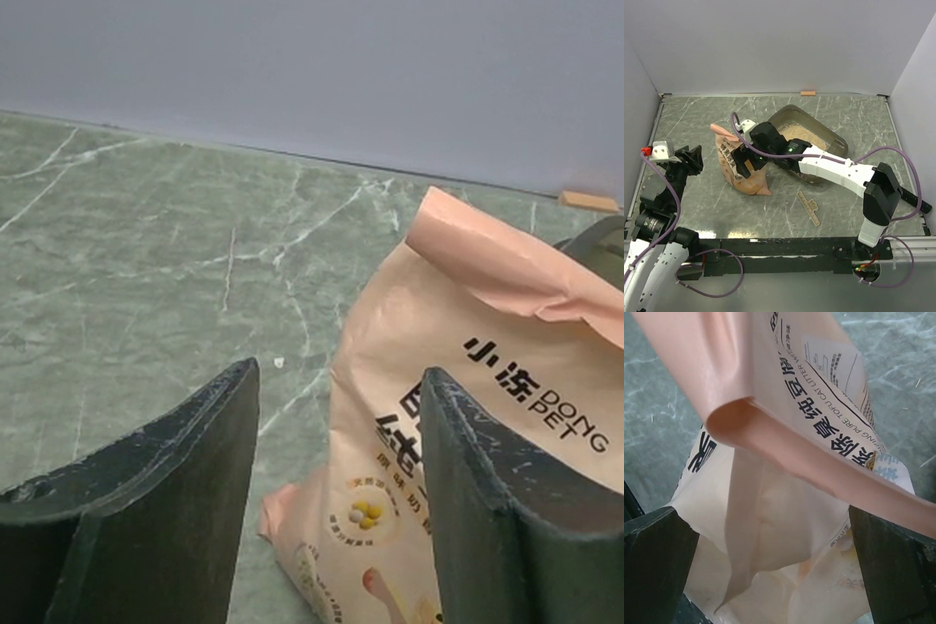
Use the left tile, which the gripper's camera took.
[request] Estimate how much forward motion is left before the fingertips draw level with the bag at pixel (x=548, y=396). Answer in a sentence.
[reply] In the pointing direction, the distance still to close between the jaws and the bag at pixel (x=548, y=396) is 5.3 centimeters.
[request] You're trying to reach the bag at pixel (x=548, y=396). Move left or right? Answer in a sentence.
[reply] To line up with the bag at pixel (x=548, y=396), the gripper must shift right.
